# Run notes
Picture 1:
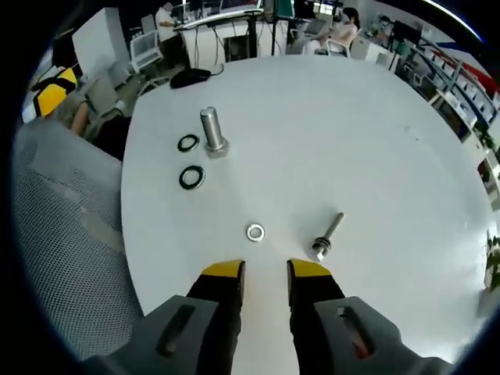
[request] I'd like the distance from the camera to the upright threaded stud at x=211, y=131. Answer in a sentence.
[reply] I'd estimate 178 millimetres.
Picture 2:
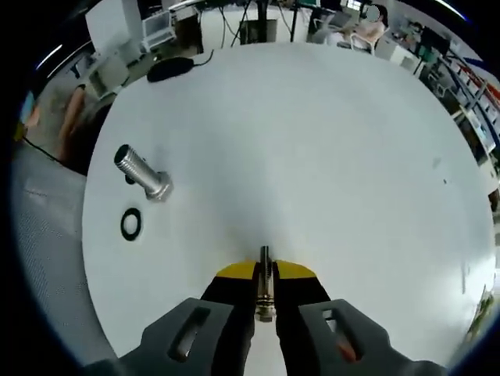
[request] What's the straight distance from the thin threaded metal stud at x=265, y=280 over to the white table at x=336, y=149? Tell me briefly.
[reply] Somewhere around 151 millimetres.
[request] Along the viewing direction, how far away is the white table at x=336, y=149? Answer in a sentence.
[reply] That's 169 millimetres.
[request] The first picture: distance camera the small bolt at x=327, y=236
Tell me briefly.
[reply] Maybe 153 millimetres.
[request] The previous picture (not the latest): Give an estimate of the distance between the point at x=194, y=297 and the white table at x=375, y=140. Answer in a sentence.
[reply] They're about 325 millimetres apart.
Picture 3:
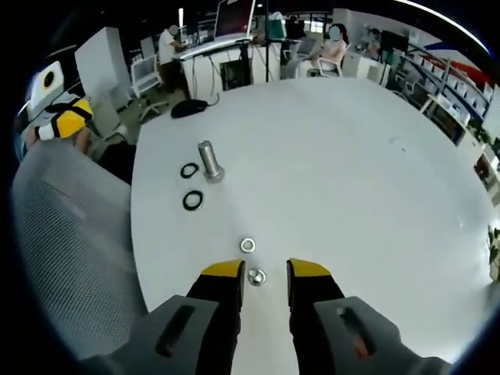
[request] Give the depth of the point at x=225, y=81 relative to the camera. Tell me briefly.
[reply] Maybe 1990 millimetres.
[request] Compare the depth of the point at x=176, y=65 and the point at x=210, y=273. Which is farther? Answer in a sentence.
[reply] The point at x=176, y=65 is the farther one.
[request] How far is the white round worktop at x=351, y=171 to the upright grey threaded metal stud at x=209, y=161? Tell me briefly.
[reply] ~233 millimetres
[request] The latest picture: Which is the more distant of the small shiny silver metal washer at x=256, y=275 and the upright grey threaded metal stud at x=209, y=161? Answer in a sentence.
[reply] The upright grey threaded metal stud is more distant.
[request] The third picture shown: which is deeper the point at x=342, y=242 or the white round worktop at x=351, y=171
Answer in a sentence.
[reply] The white round worktop at x=351, y=171 is more distant.
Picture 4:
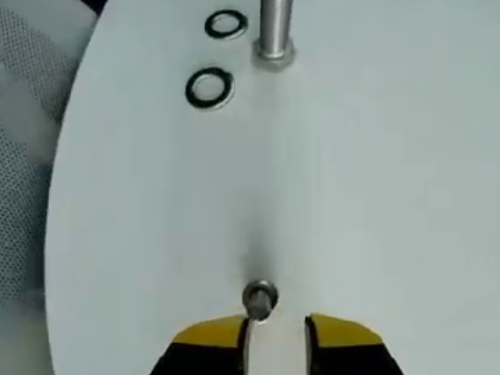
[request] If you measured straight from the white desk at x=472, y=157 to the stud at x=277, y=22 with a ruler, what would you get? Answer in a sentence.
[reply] That's roughly 176 millimetres.
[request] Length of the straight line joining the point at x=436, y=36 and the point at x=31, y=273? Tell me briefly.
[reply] About 414 millimetres apart.
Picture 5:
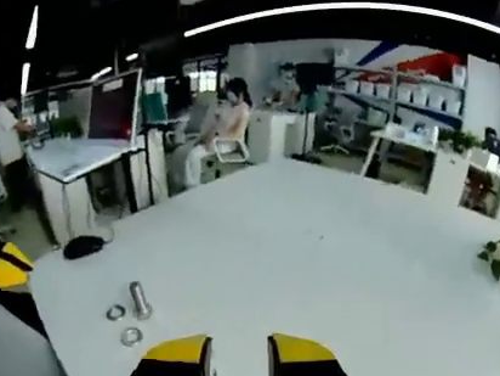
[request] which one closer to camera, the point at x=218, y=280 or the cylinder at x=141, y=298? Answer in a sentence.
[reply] That's the cylinder at x=141, y=298.
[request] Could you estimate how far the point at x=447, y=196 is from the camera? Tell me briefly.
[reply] About 2167 millimetres from the camera.
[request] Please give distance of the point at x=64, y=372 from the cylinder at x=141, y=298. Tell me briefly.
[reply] 183 millimetres
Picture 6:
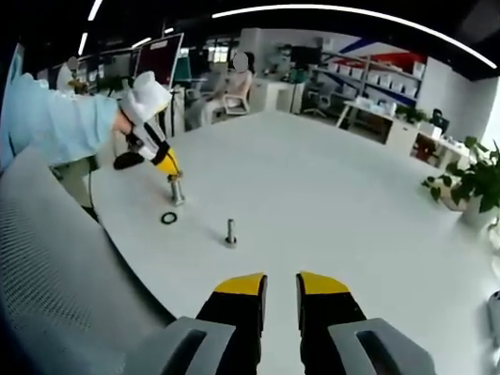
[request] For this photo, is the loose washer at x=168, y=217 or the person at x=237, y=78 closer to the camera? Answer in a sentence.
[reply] That would be the loose washer.
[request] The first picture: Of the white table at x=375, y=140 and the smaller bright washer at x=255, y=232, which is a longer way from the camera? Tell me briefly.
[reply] The white table, I'd say.
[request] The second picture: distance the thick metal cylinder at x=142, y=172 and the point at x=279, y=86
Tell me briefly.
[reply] approx 215 millimetres
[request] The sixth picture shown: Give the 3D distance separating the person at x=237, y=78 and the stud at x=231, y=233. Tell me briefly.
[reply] About 2420 millimetres.
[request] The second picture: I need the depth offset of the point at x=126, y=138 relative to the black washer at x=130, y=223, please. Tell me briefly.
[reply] About 49 millimetres further away.
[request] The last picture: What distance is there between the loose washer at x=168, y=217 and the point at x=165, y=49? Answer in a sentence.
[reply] I get 733 millimetres.
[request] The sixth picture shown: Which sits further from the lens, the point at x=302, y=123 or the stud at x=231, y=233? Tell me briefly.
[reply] Looks like the point at x=302, y=123.
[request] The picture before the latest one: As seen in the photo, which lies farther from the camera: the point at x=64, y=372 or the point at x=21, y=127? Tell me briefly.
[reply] The point at x=21, y=127.
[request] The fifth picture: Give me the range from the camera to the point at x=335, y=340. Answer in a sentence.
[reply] The camera is 325 millimetres from the point at x=335, y=340.
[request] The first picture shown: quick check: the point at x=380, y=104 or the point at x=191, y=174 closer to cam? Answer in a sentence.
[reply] Pretty sure it's the point at x=191, y=174.
